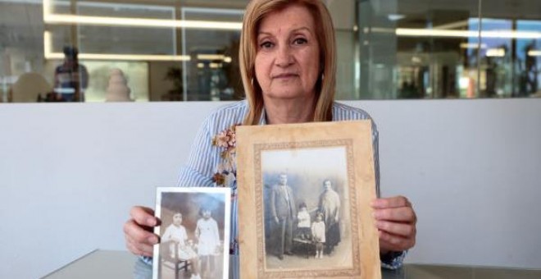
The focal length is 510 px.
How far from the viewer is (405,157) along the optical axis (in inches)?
108

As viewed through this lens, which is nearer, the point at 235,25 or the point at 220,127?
the point at 220,127

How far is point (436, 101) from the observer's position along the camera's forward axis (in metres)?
2.78

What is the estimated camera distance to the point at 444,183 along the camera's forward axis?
2.75 m

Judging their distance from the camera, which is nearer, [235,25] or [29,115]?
[29,115]

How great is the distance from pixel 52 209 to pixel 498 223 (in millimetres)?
2413

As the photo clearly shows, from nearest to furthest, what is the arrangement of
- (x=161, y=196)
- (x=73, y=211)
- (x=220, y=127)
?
(x=161, y=196), (x=220, y=127), (x=73, y=211)

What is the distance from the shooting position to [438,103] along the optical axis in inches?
109

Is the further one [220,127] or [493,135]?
[493,135]

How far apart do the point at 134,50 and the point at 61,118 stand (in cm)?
85

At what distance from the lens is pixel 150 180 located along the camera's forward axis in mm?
2701

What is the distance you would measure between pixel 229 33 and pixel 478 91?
5.54ft

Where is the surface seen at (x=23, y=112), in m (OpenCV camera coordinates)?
(-1.32, -0.15, 2.72)

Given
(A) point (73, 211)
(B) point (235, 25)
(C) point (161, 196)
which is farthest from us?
(B) point (235, 25)

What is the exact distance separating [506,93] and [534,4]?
0.70 meters

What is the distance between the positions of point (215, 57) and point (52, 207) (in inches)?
54.9

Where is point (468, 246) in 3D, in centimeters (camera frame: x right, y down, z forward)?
(109, 59, 279)

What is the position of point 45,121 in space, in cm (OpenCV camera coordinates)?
(-120, -9, 271)

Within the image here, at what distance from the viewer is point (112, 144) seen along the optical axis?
271 centimetres

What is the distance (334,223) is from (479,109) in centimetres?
218

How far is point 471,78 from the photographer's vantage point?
3420 millimetres

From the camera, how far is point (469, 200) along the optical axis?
2.77 metres

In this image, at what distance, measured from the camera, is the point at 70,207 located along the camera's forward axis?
8.89 feet
